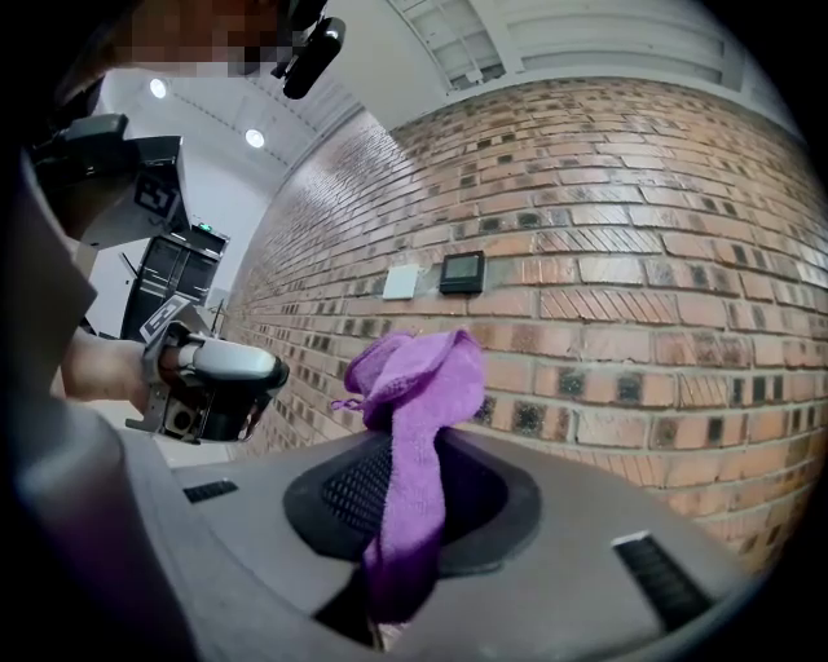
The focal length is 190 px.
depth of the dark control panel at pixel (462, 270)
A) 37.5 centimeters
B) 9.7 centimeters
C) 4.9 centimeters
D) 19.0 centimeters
A
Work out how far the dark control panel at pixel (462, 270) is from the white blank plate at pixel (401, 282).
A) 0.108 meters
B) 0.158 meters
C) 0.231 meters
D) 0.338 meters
B
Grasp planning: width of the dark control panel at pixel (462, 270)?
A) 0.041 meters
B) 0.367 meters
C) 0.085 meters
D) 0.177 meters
C
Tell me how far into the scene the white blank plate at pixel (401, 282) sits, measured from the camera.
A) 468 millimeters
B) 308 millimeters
A
